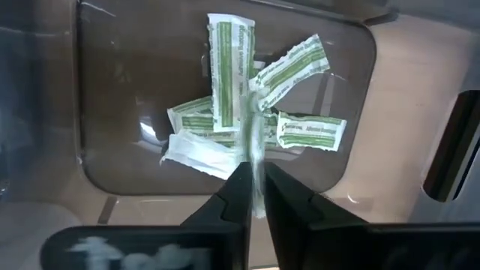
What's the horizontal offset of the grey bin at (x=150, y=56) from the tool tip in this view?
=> 2.3 inches left
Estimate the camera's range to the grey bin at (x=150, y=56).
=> ~5.1 inches
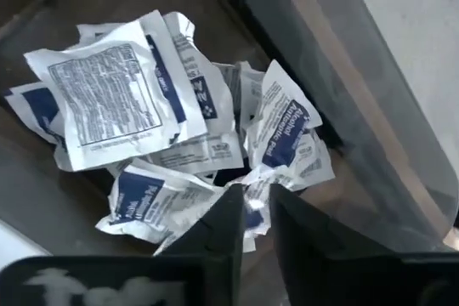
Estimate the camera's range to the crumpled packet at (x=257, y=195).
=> ~5.7 inches
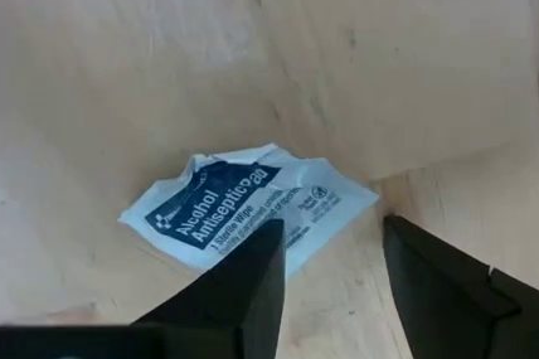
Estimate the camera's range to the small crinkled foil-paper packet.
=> ~3.5 inches
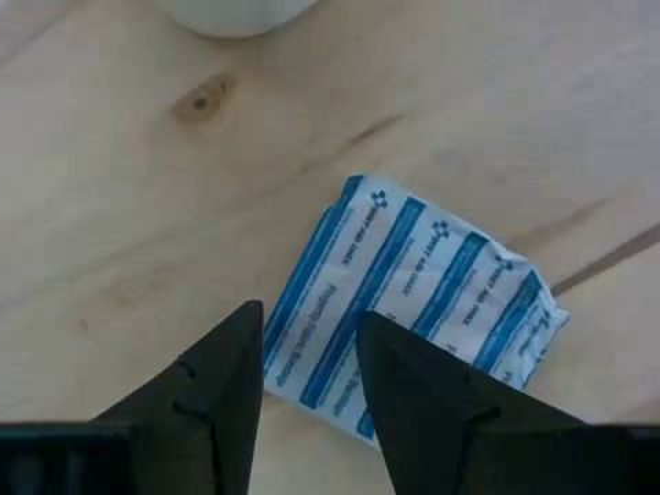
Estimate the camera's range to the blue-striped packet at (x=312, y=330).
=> ~4.4 inches
